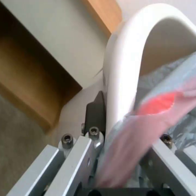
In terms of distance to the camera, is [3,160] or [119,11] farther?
[119,11]

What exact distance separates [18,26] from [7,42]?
0.102 metres

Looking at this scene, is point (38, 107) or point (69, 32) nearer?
point (69, 32)

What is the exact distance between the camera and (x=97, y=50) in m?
0.354

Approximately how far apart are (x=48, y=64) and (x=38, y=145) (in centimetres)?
28.9

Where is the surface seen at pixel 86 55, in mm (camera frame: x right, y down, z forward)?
(-31, -87, 366)

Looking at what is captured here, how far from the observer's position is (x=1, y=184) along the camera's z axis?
1.345 feet

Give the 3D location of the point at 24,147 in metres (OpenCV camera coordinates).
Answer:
(-0.278, 0.140, 0.496)

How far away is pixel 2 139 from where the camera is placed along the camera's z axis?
0.452 m

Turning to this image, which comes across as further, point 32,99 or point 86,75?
point 32,99

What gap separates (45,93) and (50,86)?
0.042 m

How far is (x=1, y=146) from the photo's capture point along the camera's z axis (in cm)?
44.3

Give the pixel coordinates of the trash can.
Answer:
[128, 54]

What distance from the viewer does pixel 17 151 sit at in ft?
1.558

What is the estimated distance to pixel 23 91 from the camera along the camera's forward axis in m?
0.500

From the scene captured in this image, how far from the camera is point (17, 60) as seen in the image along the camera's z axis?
0.532 meters

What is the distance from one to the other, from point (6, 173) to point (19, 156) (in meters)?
0.057

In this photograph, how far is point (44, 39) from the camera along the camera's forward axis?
13.77 inches
